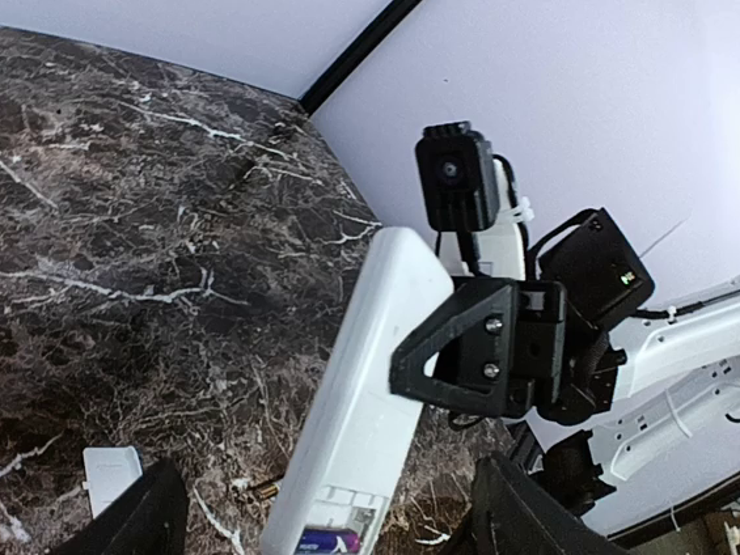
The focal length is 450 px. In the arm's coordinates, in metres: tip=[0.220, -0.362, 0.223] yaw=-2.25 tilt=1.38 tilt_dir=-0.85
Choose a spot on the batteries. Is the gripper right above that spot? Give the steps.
Batteries: at (328, 539)
Where the gripper would land: (92, 554)
Gap right in the picture ≈ 0.040 m
Gap up in the picture ≈ 0.000 m
Picture right, in the arm's axes = (cos(yaw), sin(yaw)) = (cos(-2.25), sin(-2.25)) = (-0.628, -0.778)
Picture up, in the arm's axes = (-sin(yaw), cos(yaw)) = (0.778, -0.628)
Move = gap right * picture right + gap up * picture up = 0.040 * (-0.628, -0.778) + 0.000 * (0.778, -0.628) = (-0.025, -0.031) m
Target = tip + move = (0.220, -0.362) + (-0.025, -0.031) = (0.195, -0.393) m
Length of the move = sqrt((-0.025)^2 + (-0.031)^2) = 0.040 m
Lined up (within 0.02 m)? 0.040 >= 0.02, so no
